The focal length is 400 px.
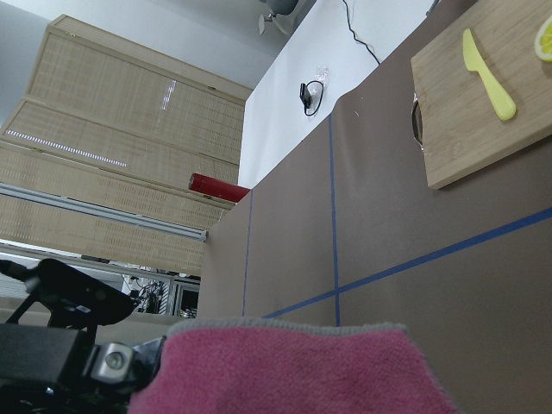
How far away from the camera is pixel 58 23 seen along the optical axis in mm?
2198

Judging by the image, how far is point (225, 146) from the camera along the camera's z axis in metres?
2.441

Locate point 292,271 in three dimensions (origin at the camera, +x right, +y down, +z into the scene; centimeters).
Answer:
(3.4, 14.1, 85.6)

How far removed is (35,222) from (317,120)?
1402 mm

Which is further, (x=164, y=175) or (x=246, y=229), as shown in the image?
(x=164, y=175)

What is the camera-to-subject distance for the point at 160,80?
2.358 m

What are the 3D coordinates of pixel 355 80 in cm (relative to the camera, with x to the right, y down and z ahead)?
(20.1, -32.0, 102.1)

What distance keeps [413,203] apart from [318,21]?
3.195 feet

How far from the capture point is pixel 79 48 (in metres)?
2.189

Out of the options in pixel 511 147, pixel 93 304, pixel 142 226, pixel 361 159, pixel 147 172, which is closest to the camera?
pixel 93 304

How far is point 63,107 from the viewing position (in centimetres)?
207.1

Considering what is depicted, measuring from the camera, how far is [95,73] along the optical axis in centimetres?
219.4

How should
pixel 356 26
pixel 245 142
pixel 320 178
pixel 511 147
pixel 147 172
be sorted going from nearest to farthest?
1. pixel 511 147
2. pixel 320 178
3. pixel 356 26
4. pixel 245 142
5. pixel 147 172

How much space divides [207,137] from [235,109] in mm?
281

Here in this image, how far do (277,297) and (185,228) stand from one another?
2.272 ft

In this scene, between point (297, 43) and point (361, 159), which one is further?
point (297, 43)

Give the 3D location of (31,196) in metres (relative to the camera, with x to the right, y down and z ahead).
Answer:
(-0.782, -0.030, 1.267)

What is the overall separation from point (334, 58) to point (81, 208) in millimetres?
935

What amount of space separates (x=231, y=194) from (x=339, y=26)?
661 millimetres

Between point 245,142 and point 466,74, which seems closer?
point 466,74

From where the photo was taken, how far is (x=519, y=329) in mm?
406

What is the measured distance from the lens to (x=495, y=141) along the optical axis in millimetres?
467

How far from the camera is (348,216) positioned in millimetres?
723
